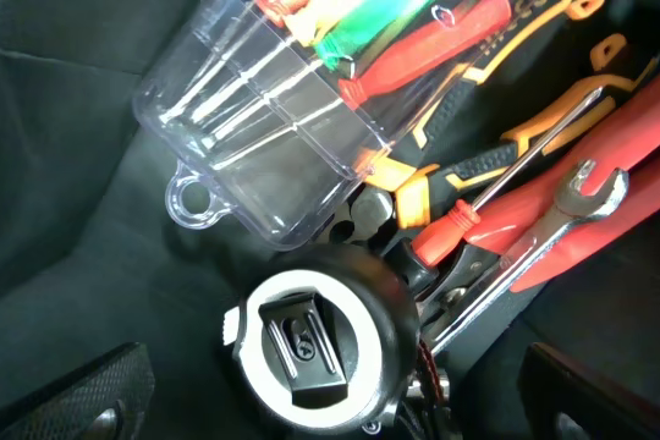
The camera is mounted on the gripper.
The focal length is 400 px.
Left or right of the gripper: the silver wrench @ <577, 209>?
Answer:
Right, no doubt.
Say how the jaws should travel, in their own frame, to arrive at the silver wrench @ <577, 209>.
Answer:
The gripper should go 2.8 inches to the right, 1.0 inches up and 1.3 inches forward.
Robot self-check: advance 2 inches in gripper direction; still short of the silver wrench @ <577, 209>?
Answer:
no
